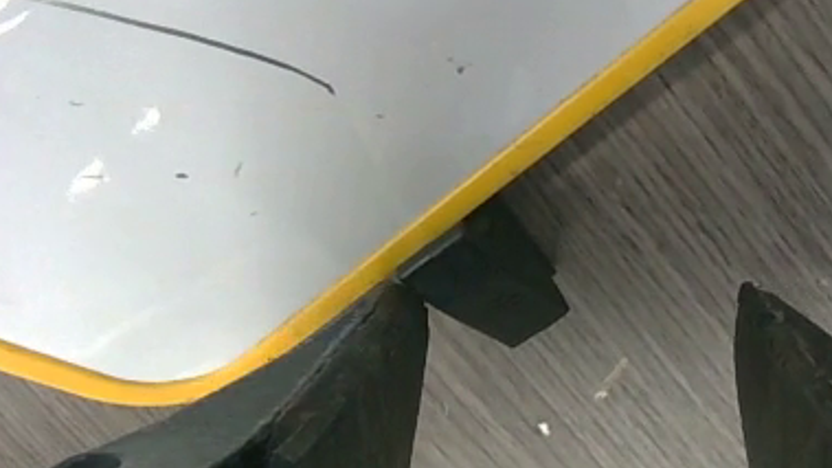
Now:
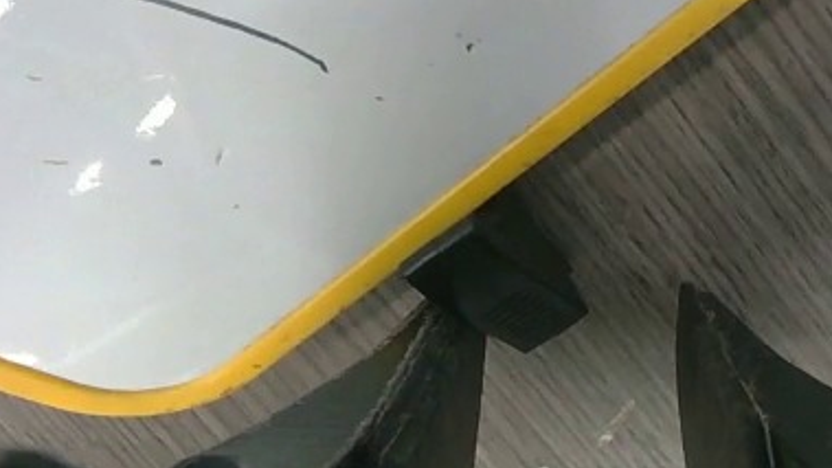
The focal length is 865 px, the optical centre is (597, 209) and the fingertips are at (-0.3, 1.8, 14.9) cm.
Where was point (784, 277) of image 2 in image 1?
[765, 240]
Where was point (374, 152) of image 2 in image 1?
[378, 159]
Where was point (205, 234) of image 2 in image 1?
[219, 237]
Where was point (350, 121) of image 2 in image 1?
[352, 138]
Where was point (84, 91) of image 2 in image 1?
[104, 114]
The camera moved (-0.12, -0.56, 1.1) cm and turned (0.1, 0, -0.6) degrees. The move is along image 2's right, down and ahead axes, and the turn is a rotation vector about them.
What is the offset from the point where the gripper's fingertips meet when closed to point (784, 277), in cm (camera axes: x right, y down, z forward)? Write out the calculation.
Same point in image 1: (765, 240)
Lens distortion: small
With the camera's turn undone = (765, 240) rotated by (-0.1, 0, 0.6) degrees = (765, 243)
Disparity in y = 243 - 277 = -34 px
Pixels from centre = 243 - 209 = 34 px
Depth = (focal length · move down - pixels from centre · move ahead) / disparity = (865 · (-0.56) - 34 · 1.1) / (-34) = (-484.4 - 37.4) / (-34) = -521.8 / (-34) = 15.3 cm
Right of the camera = (x - centre x) · depth / focal length = (784 - 597) · 15.3 / 865 = 3.3 cm
Down from the camera = (y - centre y) · depth / focal length = (277 - 209) · 15.3 / 865 = 1.2 cm
Offset = (right, down, depth) - fingertips = (3.3, 1.2, 15.3) - (-0.3, 1.8, 14.9) = (3.6, -0.6, 0.4) cm
Would the fingertips close on that exact spot? maybe
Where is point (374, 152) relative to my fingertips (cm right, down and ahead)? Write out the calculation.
Same point in image 1: (378, 159)
Lens distortion: small
With the camera's turn undone = (378, 159) rotated by (-0.1, 0, 0.6) degrees = (379, 158)
Disparity in y = 158 - 152 = 6 px, too small to triangulate
Estimated depth ≈ 15.1 cm
Right of the camera = (x - centre x) · depth / focal length = (374 - 597) · 15.1 / 865 = -3.9 cm
Down from the camera = (y - centre y) · depth / focal length = (152 - 209) · 15.1 / 865 = -1.0 cm
Offset = (right, down, depth) - fingertips = (-3.9, -1.0, 15.1) - (-0.3, 1.8, 14.9) = (-3.6, -2.8, 0.2) cm
Would the fingertips close on that exact spot? no
